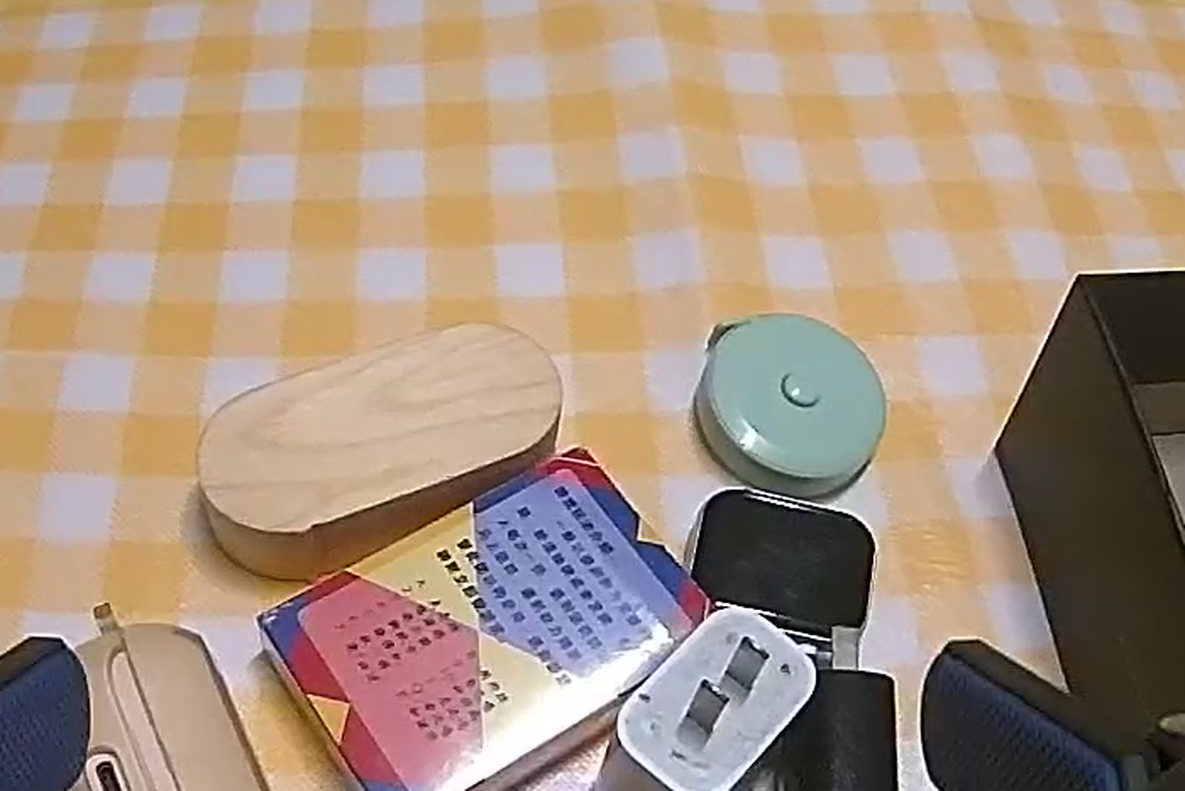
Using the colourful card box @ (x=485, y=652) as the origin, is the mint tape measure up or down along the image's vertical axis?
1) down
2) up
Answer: 2) up
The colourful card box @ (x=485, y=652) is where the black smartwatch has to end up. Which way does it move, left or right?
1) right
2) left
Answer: 2) left
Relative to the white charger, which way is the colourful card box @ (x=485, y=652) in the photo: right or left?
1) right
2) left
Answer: 2) left
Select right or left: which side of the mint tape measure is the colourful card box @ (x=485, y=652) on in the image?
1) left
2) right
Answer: 1) left
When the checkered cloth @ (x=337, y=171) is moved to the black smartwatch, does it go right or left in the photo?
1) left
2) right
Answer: 2) right
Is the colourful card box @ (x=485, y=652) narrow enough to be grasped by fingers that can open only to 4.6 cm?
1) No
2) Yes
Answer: 1) No
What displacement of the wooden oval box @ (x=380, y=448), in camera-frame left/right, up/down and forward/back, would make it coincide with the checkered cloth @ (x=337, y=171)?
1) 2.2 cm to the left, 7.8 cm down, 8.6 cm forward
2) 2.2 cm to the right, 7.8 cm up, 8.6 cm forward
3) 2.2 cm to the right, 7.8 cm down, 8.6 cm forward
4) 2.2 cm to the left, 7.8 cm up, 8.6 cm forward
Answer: 4) 2.2 cm to the left, 7.8 cm up, 8.6 cm forward
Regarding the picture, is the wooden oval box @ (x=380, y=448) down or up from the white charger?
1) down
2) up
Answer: 2) up
